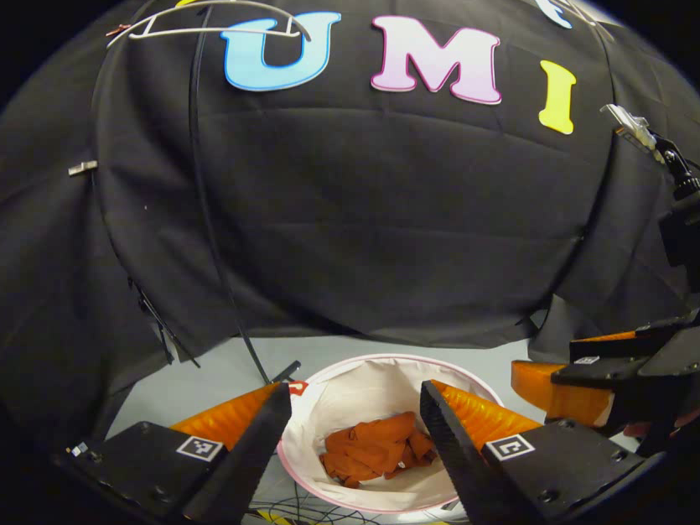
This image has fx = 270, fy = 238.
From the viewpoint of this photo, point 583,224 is 65.4 cm away.
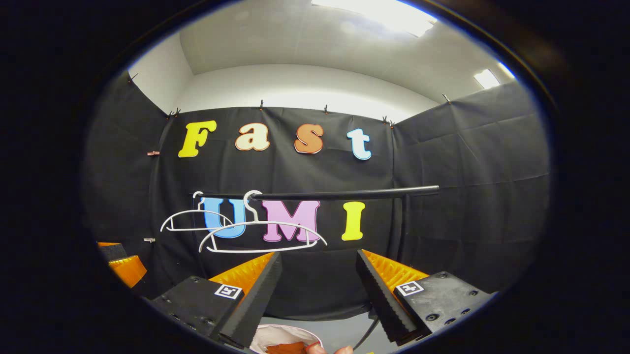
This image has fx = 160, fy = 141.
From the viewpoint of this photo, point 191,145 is 83.4 cm away.
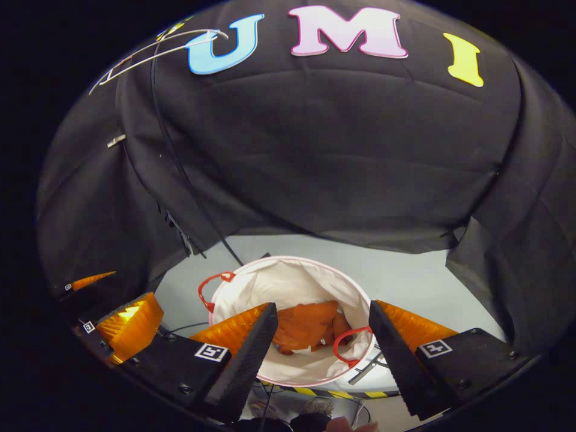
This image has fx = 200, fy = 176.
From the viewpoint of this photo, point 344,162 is 69.4 cm away.
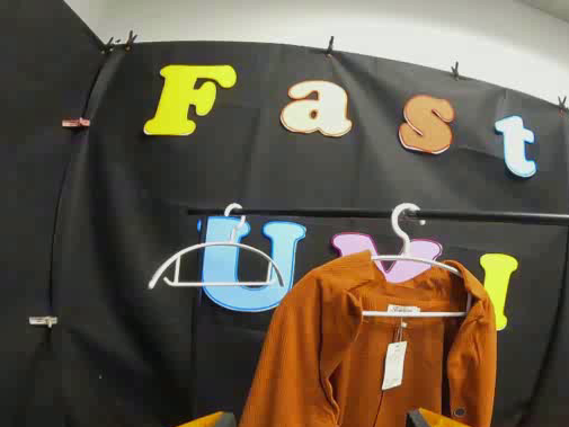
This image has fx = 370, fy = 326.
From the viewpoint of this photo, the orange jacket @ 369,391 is 53.6 cm away.
